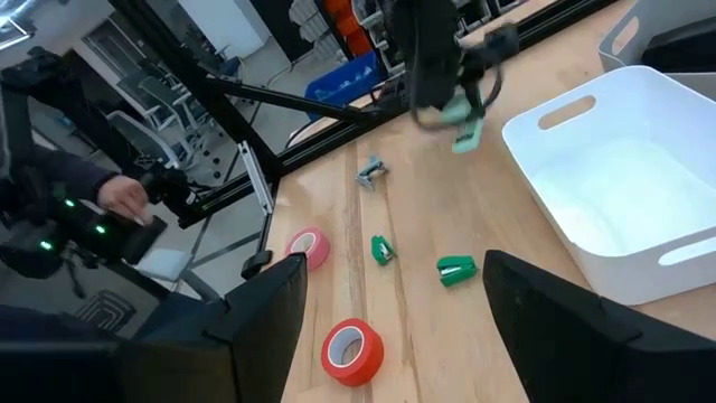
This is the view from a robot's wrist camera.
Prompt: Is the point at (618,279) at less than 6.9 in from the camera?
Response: No

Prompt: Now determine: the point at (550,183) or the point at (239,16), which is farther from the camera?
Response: The point at (239,16).

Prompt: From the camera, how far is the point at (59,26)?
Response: Depth: 168.3 in.

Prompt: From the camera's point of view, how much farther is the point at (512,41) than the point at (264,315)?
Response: I'd say 12.8 in.

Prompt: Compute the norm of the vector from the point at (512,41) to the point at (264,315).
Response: About 16.8 in apart.

